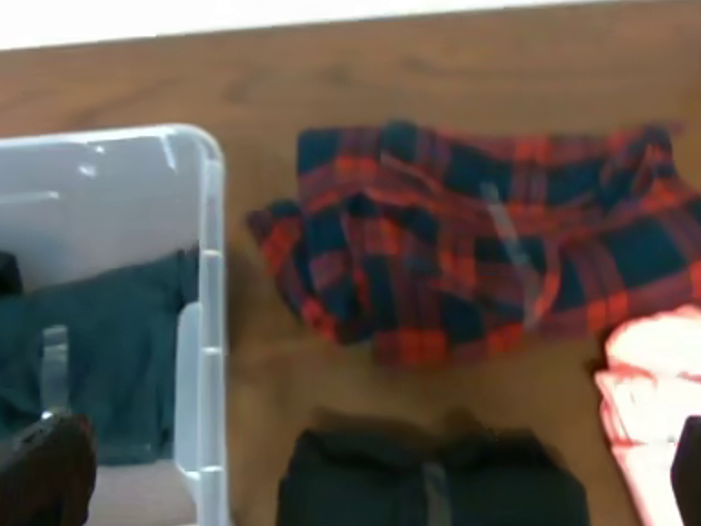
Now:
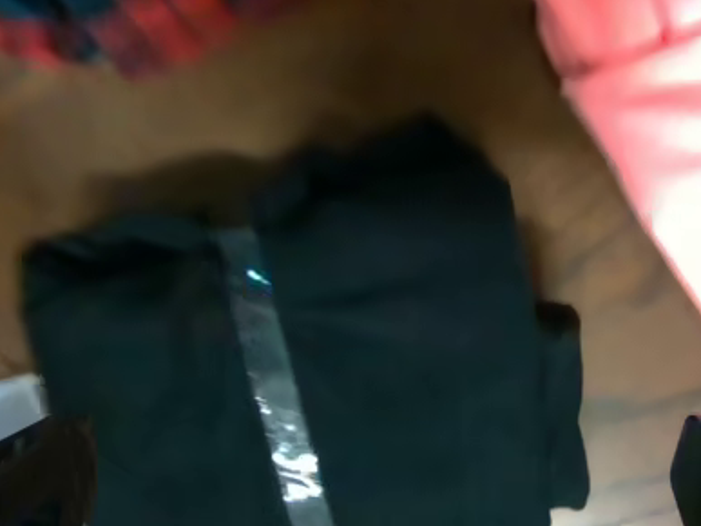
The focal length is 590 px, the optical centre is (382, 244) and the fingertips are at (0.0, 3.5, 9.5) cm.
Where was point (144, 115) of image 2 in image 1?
[367, 385]
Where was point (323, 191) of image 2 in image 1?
[487, 460]
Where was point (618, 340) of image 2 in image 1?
out of view
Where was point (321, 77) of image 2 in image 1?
[477, 399]
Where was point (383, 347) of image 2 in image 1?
out of view
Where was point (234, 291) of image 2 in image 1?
[429, 498]
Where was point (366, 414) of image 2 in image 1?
out of view
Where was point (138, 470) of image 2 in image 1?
out of view
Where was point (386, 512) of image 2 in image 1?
out of view
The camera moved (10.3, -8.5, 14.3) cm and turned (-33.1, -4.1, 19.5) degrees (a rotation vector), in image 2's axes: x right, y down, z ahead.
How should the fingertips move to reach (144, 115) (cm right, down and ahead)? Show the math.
In image 1: (367, 385)
Lens distortion: small
With the camera's turn undone = (367, 385) rotated by (33.1, 4.1, -19.5) degrees = (399, 29)
Parallax in x = 399 - 144 = 255 px
Pixels from centre = 399 - 382 = 17 px
Depth = (focal length · move right - pixels from centre · move ahead) / parallax = (590 · 10.3 - 17 · 14.3) / 255 = (6077 - 243.1) / 255 = 5833.9 / 255 = 22.9 cm
Right of the camera = (x - centre x) · depth / focal length = (144 - 382) · 22.9 / 590 = -9.2 cm
Down from the camera = (y - centre y) · depth / focal length = (115 - 244) · 22.9 / 590 = -5.0 cm
From the fingertips = (right, down, depth) - fingertips = (-9.2, -5.0, 22.9) - (0.0, 3.5, 9.5) = (-9.2, -8.5, 13.4) cm
Between the fingers? no
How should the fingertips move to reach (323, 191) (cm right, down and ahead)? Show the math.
In image 1: (487, 460)
Lens distortion: small
With the camera's turn undone = (487, 460) rotated by (33.1, 4.1, -19.5) degrees = (537, 60)
Parallax in x = 537 - 323 = 214 px
Pixels from centre = 537 - 382 = 155 px
Depth = (focal length · move right - pixels from centre · move ahead) / parallax = (590 · 10.3 - 155 · 14.3) / 214 = (6077 - 2216.5) / 214 = 3860.5 / 214 = 18.0 cm
Right of the camera = (x - centre x) · depth / focal length = (323 - 382) · 18.0 / 590 = -1.8 cm
Down from the camera = (y - centre y) · depth / focal length = (191 - 244) · 18.0 / 590 = -1.6 cm
From the fingertips = (right, down, depth) - fingertips = (-1.8, -1.6, 18.0) - (0.0, 3.5, 9.5) = (-1.8, -5.1, 8.5) cm
Between the fingers? no
